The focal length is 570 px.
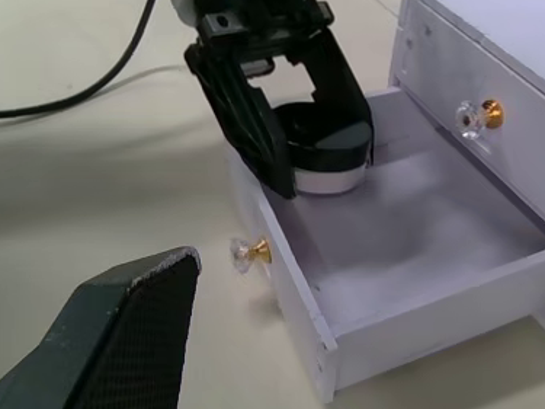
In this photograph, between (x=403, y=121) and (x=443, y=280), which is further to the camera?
(x=403, y=121)

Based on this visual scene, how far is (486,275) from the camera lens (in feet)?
0.753

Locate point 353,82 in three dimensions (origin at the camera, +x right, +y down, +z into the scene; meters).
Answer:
(0.044, -0.064, 0.298)

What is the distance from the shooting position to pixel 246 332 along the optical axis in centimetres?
28.2

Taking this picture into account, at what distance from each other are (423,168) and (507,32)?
0.339 ft

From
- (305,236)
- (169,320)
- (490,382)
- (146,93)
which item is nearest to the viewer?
(169,320)

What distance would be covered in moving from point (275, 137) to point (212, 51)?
47 mm

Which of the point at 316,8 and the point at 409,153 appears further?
the point at 409,153

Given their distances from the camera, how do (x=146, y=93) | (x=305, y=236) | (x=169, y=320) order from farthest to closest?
(x=146, y=93) > (x=305, y=236) > (x=169, y=320)

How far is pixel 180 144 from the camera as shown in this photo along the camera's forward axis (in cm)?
37.9

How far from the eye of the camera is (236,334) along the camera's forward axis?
0.281 metres

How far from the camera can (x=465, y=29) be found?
0.260 m

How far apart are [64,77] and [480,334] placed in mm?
335

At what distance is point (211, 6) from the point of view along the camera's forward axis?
0.877 ft

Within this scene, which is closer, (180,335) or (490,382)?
(180,335)

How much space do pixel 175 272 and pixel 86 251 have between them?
0.240 m

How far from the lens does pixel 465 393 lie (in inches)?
10.09

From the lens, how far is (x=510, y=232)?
11.77 inches

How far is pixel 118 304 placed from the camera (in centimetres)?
7.4

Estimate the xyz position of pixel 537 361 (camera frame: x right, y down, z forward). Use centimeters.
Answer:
(13.1, 7.8, 26.6)

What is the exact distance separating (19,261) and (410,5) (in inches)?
9.60

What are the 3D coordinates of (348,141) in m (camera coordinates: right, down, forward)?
(0.038, -0.031, 0.282)

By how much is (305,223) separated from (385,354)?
0.098 meters
